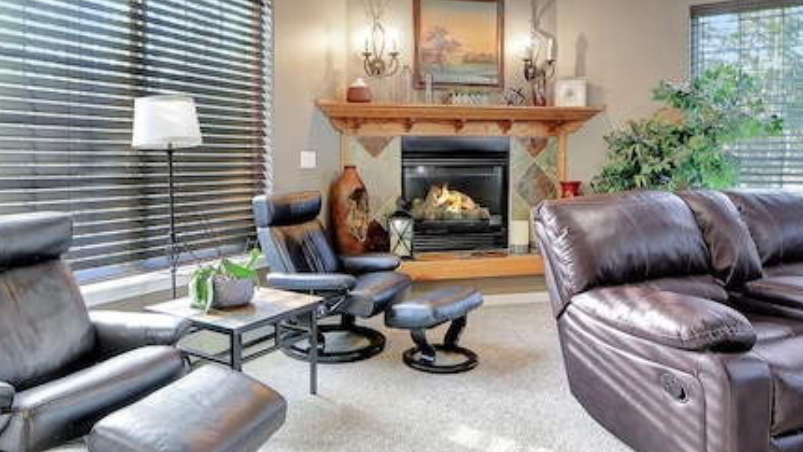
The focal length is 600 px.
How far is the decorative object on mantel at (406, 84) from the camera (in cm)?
505.9
